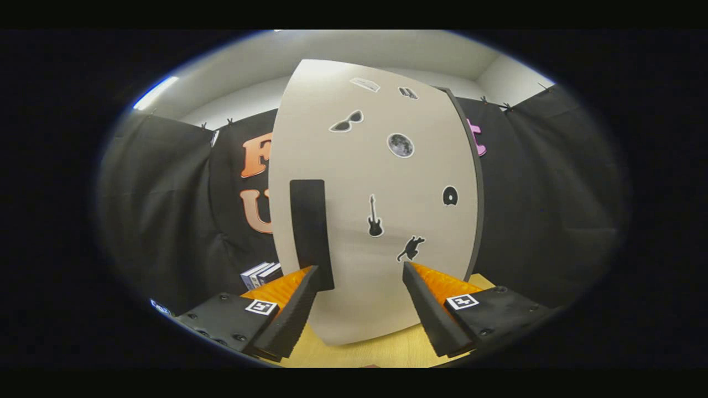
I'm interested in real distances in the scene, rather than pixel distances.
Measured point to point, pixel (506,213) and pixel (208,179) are 175.4 cm apart.
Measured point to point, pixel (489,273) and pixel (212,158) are 185.4 cm apart.
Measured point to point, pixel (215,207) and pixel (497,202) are 156.6 cm apart.
